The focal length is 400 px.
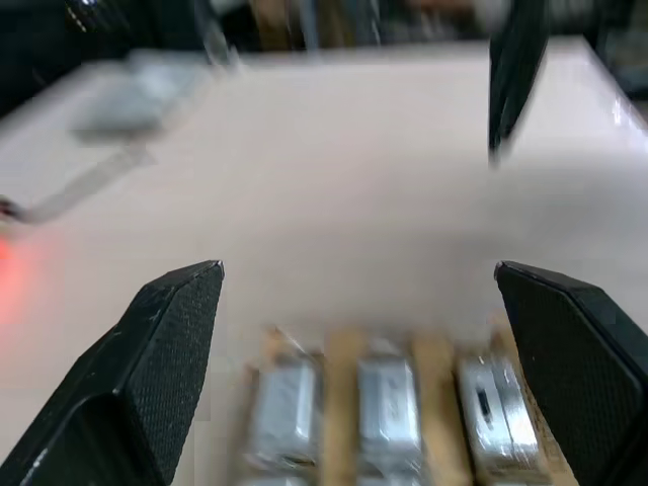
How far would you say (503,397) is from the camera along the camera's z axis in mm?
168

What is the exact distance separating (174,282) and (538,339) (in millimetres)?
75

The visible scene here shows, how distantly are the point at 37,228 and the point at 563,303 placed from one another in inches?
18.06

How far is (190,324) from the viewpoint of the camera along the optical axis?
8.1cm

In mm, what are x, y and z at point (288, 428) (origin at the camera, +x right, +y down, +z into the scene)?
(-16, 80, 175)

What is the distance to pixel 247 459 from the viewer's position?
6.72 inches

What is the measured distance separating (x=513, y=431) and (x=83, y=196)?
0.445m

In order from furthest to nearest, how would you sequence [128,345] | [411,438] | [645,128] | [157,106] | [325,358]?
[157,106] → [645,128] → [325,358] → [411,438] → [128,345]

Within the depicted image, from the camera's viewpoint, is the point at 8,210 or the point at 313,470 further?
the point at 8,210

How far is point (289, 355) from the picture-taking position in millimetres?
202

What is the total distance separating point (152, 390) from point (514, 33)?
15.7cm

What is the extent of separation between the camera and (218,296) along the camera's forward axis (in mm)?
98

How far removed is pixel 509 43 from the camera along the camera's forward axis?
14.1 centimetres

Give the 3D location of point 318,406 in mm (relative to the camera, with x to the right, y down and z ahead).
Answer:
(-3, 74, 185)

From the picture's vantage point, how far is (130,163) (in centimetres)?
46.6

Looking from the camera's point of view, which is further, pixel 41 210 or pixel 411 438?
pixel 41 210

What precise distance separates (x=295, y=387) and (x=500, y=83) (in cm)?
15.4

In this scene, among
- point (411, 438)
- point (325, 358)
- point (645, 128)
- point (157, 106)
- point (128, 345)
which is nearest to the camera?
point (128, 345)

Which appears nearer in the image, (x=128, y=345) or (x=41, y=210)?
(x=128, y=345)

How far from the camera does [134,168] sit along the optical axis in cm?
45.4

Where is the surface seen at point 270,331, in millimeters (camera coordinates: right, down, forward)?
(-29, 46, 218)

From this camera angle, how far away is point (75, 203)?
41.8 cm

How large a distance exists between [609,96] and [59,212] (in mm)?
593
